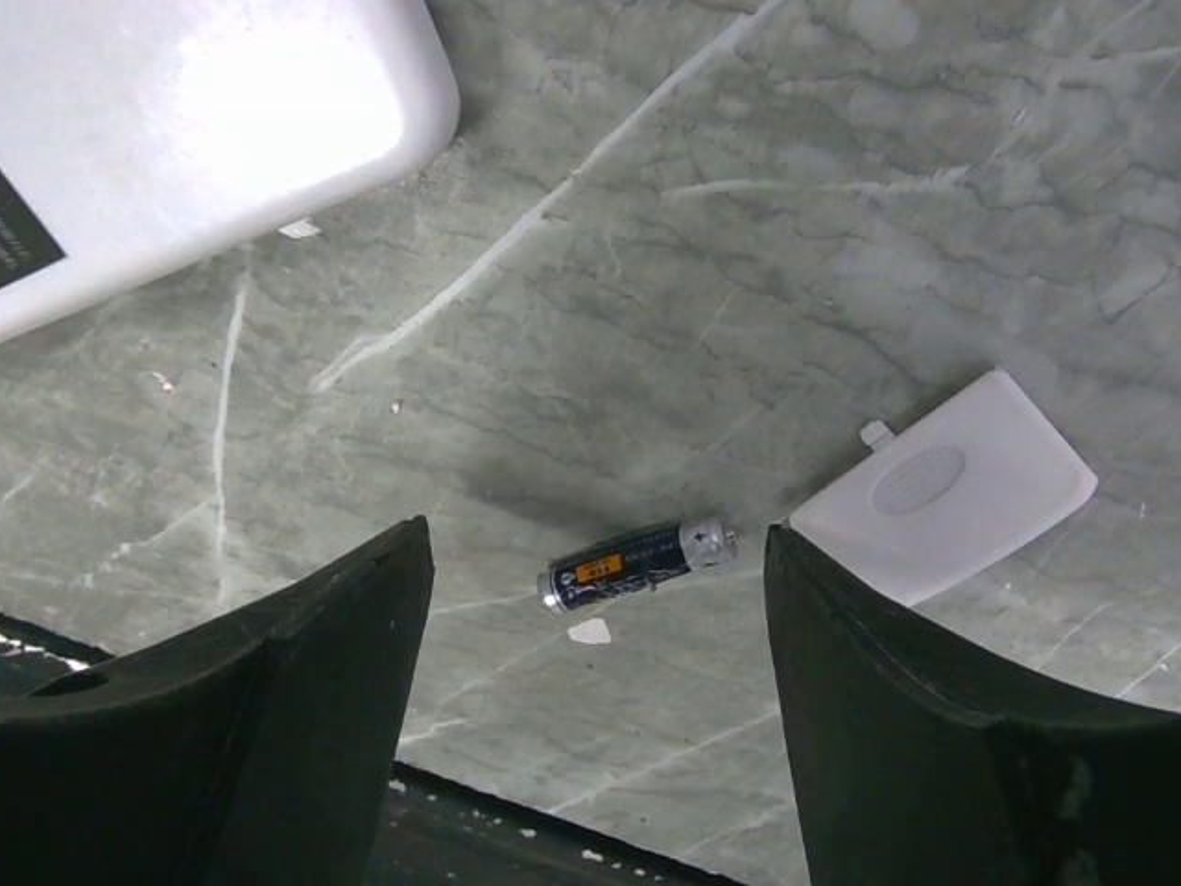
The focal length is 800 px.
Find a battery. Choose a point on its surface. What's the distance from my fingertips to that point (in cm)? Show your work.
Where the fingertips would meet: at (594, 540), depth ~ 14.9 cm
Battery: at (652, 554), depth ~ 16.2 cm
Ahead = object depth - fingertip depth = 16.2 - 14.9 = 1.3 cm
Right of the fingertips ~ 1.1 cm
Down from the fingertips ~ 0.5 cm
Straight-line distance = sqrt(ahead**2 + right**2 + down**2) = sqrt(1.3**2 + 1.1**2 + 0.5**2) = 1.8 cm
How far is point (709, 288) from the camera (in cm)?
13.7
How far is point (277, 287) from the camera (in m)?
0.14
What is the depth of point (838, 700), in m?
0.09
